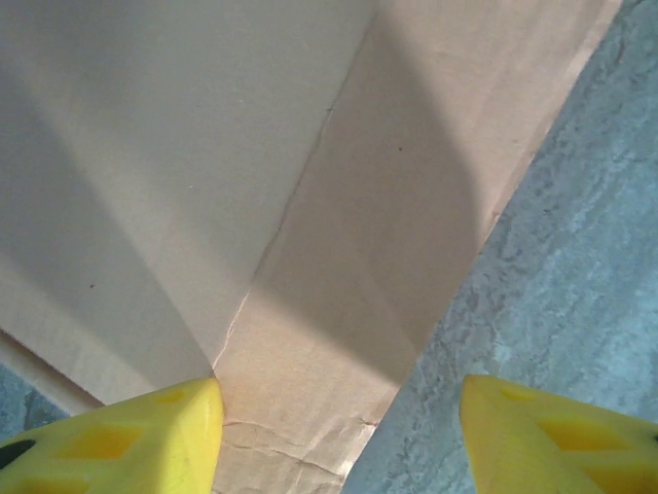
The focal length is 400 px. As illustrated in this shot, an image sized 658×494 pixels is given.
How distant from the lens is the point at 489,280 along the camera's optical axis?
0.366 feet

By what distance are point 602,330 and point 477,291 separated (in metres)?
0.033

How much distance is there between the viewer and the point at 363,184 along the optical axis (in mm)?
68

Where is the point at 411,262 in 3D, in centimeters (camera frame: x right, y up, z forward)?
(1.3, -0.3, 6.9)

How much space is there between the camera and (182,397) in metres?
0.079

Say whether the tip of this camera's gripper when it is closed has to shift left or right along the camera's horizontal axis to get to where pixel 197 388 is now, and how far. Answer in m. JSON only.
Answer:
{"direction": "left", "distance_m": 0.029}

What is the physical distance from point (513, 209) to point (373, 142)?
0.059 metres

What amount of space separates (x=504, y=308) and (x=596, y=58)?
0.224ft

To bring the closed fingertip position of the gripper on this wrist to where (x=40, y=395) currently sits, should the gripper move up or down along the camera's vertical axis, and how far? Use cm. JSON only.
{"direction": "down", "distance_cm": 2.6}

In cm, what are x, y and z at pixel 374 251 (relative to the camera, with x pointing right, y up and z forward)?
(0.7, -0.1, 6.9)

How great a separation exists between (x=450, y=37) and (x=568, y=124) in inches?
2.30

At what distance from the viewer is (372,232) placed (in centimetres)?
6.9

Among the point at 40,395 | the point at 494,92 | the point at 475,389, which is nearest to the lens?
the point at 494,92

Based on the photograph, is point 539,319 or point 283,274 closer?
point 283,274

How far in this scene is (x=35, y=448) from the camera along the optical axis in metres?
0.062

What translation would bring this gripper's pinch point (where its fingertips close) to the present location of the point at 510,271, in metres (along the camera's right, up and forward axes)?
(0.047, 0.029, 0.017)

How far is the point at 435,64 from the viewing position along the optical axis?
6.4 centimetres

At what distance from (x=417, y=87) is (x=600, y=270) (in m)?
0.075

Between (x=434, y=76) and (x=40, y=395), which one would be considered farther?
(x=40, y=395)

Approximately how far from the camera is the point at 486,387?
0.267 ft

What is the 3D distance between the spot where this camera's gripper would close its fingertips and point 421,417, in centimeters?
3.9

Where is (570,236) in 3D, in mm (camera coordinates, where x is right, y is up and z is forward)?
(62, 3, 105)

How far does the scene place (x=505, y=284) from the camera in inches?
4.35

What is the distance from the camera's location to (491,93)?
64 millimetres

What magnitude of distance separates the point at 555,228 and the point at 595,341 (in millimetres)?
31

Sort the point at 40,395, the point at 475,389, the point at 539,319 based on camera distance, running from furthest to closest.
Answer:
the point at 40,395 → the point at 539,319 → the point at 475,389

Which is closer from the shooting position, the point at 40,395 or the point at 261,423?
the point at 261,423
